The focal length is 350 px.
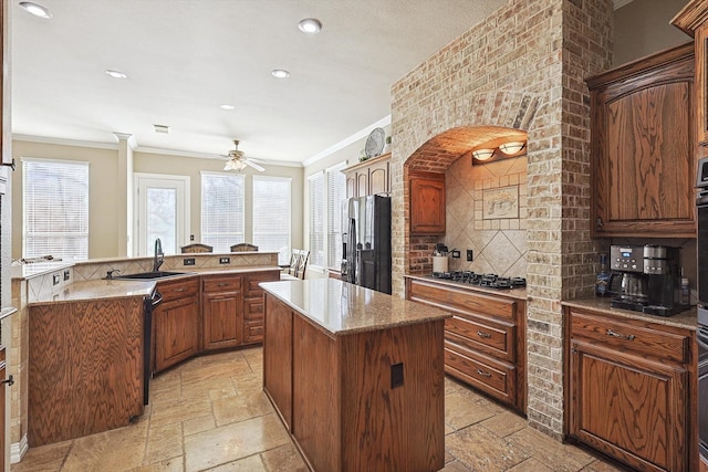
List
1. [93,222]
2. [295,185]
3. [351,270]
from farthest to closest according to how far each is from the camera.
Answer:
[295,185], [93,222], [351,270]

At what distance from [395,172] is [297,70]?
1437 millimetres

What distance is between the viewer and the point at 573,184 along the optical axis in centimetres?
230

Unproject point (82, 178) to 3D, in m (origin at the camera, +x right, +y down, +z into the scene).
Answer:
(-4.76, -1.01, 6.12)

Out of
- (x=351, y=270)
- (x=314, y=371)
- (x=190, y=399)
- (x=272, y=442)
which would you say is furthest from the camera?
(x=351, y=270)

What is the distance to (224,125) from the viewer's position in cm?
522

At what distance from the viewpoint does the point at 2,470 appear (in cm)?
153

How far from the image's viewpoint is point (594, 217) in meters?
2.35

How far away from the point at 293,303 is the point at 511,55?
2.38 metres

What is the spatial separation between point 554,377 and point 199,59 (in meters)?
3.85

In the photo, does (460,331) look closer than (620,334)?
No

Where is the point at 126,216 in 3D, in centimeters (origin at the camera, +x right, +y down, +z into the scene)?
(-376, -33, 578)

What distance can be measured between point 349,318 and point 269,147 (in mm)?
5479

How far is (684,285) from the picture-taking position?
2.00 m

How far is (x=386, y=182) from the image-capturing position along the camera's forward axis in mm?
4008

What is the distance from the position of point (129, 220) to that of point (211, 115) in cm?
275

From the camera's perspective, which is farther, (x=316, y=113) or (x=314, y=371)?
(x=316, y=113)

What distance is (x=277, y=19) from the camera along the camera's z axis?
8.62ft

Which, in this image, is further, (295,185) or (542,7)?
(295,185)

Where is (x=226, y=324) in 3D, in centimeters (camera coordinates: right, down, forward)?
(-141, 98, 386)

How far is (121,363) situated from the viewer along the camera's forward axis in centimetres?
244

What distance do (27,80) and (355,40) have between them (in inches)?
140

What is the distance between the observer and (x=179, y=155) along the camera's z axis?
22.3 ft
